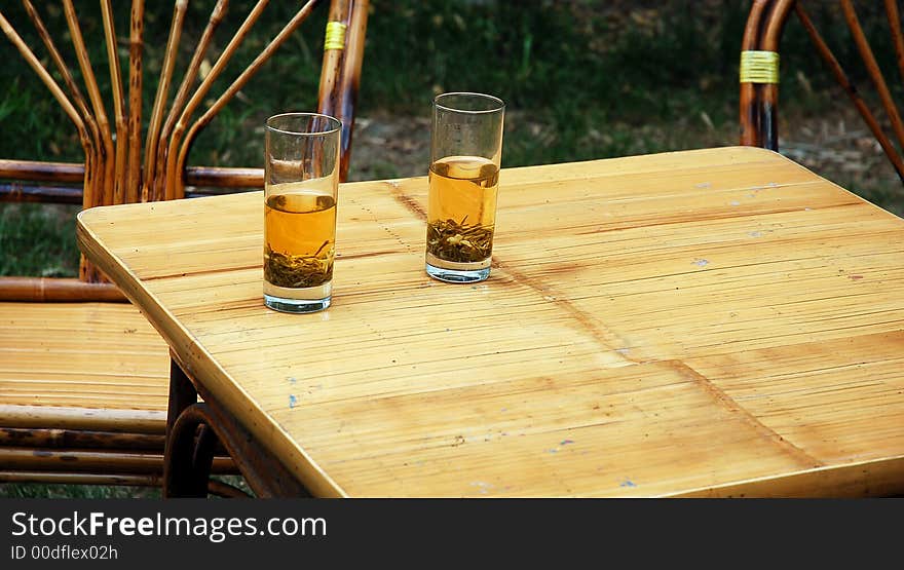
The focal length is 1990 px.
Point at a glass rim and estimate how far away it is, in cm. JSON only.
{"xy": [303, 133], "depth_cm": 154.0}
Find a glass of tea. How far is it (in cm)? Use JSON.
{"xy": [299, 210], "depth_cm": 152.0}
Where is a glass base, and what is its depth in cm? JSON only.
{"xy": [296, 304], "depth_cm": 152.9}
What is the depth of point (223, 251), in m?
1.650
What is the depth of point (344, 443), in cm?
134.4
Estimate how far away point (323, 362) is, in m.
1.451
